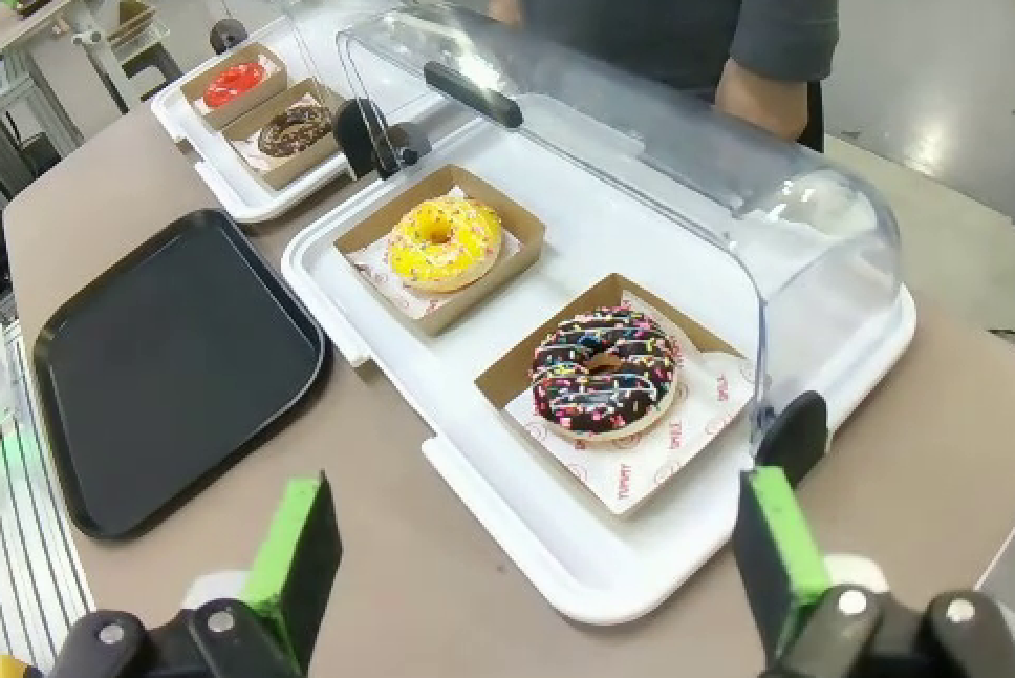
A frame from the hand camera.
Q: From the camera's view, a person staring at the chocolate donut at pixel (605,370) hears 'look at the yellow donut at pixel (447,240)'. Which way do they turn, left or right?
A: left
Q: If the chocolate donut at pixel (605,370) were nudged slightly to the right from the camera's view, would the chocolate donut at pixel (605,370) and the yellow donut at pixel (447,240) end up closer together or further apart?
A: further apart
